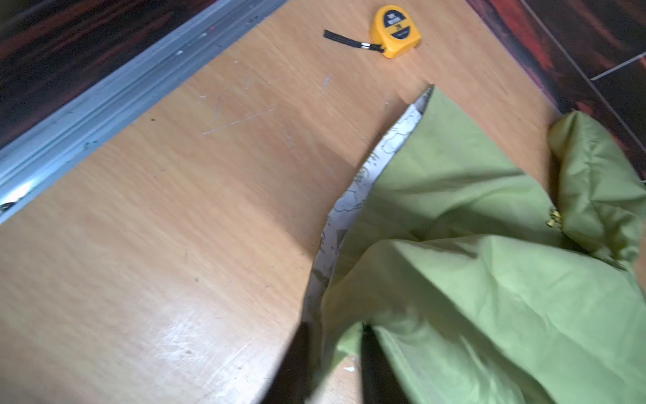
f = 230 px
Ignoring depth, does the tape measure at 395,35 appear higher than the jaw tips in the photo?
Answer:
yes
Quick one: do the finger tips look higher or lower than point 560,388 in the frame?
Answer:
higher
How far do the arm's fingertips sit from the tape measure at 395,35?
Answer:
34.3cm
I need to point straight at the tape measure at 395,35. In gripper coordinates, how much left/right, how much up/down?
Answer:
8.7cm to the right and 14.2cm up
